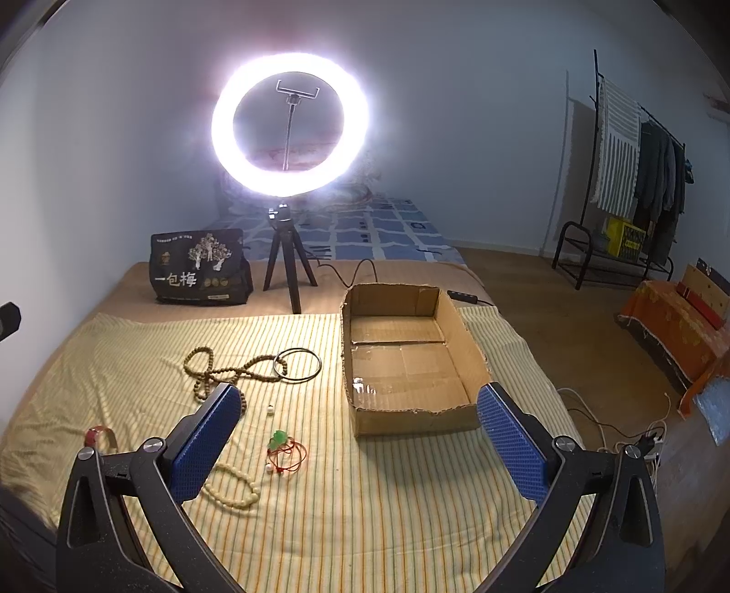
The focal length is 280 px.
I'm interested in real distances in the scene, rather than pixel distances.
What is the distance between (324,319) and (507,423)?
0.434m

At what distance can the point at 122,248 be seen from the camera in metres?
0.589

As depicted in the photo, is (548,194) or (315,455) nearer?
(315,455)

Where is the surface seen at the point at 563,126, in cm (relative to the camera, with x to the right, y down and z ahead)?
(147.5, -128.1, 131.3)

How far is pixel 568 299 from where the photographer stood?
1274mm

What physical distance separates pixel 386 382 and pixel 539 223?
2024mm

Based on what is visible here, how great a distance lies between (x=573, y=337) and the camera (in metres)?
0.988

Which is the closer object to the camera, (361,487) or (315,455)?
(361,487)

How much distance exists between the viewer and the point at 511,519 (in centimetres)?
19.9

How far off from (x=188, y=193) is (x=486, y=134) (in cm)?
171.9

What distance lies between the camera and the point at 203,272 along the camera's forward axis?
0.505 metres

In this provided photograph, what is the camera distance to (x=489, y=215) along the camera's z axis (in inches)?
68.42

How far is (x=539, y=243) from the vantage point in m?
1.819

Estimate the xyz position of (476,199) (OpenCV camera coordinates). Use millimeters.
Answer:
(787, -702, 1680)

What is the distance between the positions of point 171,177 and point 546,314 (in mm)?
1710

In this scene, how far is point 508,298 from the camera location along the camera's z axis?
50.12 inches

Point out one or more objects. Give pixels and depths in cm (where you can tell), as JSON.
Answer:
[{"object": "cardboard box", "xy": [456, 321], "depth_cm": 41.5}, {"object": "green-charm red cord", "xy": [285, 449]}, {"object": "ring light", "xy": [290, 126]}]

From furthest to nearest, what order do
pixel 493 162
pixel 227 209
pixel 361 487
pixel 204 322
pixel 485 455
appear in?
pixel 493 162, pixel 227 209, pixel 204 322, pixel 485 455, pixel 361 487
